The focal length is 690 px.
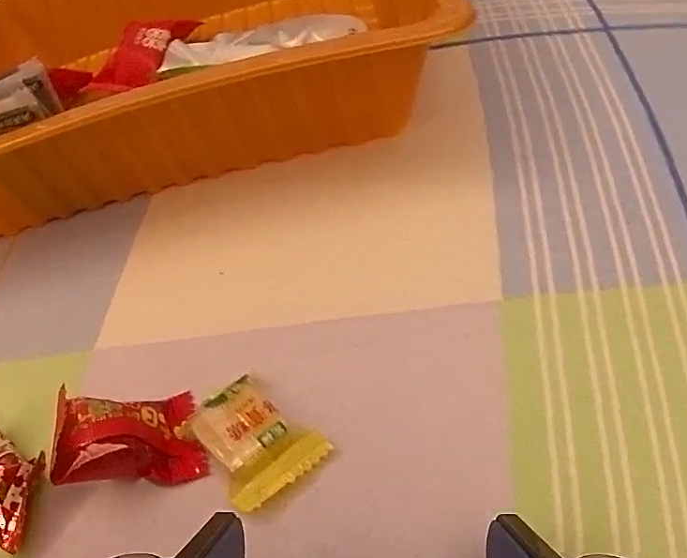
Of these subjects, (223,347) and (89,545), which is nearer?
(89,545)

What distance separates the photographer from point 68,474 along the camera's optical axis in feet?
0.61

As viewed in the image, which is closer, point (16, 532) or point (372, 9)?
point (16, 532)

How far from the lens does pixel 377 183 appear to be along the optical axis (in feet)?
0.91

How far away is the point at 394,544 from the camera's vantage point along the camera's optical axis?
17.4 centimetres

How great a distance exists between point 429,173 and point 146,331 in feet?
0.41

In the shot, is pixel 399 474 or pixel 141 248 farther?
pixel 141 248

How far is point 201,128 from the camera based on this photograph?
10.55 inches

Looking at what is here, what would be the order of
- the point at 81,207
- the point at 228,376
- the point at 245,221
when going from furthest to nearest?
the point at 81,207
the point at 245,221
the point at 228,376

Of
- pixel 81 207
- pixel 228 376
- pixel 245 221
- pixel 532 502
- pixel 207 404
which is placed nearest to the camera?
pixel 532 502

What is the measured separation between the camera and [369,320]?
22.9 cm

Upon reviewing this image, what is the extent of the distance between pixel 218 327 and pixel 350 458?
0.07m

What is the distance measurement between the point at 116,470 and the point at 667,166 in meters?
0.23

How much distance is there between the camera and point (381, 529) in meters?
0.18

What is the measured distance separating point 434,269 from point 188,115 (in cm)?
11.0

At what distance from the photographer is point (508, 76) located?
12.35 inches

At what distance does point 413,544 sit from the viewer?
173 millimetres

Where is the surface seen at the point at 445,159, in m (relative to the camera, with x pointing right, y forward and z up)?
(0.041, 0.279, 0.048)

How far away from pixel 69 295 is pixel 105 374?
0.05 metres

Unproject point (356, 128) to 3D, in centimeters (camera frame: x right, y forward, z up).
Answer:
(0.5, 28.6, 6.3)

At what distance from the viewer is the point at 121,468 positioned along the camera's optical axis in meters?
0.20

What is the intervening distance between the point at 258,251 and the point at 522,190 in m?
0.10

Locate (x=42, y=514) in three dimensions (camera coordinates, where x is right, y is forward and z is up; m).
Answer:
(-0.097, 0.201, -0.073)
